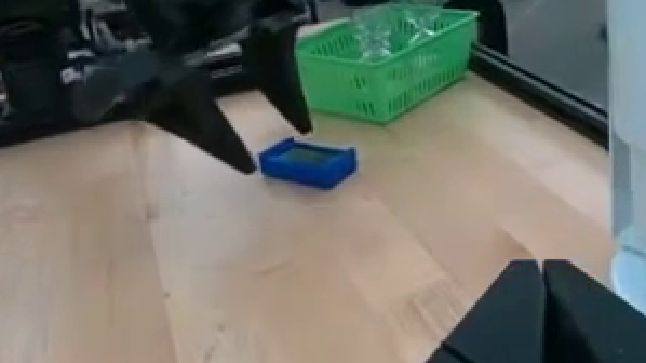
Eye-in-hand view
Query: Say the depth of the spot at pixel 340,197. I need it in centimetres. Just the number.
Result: 47.8
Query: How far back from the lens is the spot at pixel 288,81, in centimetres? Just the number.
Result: 50.7
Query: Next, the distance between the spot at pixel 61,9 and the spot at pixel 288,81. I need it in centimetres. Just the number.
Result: 23.3
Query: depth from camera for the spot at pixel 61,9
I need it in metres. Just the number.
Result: 0.629
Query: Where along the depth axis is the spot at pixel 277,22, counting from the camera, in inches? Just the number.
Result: 19.4
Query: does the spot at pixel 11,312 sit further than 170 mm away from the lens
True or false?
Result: True
